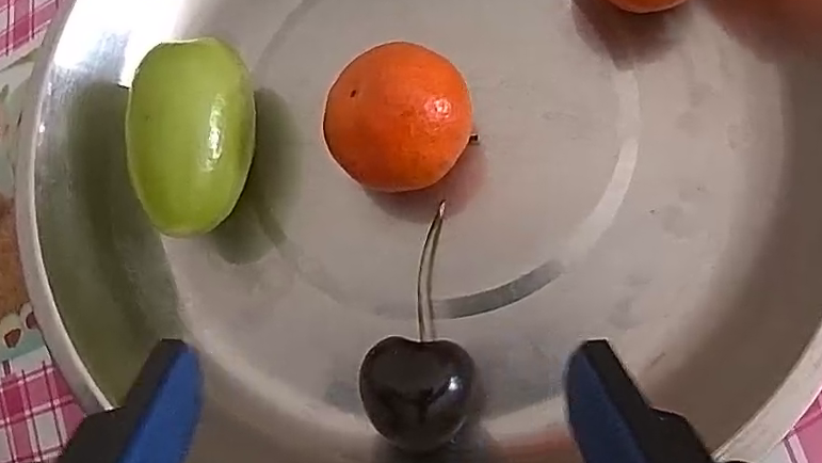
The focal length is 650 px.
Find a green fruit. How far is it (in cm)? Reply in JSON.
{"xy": [189, 106], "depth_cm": 16.1}
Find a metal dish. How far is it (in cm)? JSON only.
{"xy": [675, 187], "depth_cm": 15.8}
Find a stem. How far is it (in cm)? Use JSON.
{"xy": [432, 240], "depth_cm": 17.0}
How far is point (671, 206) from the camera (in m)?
0.157
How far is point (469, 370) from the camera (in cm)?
14.4
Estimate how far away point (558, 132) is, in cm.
17.1
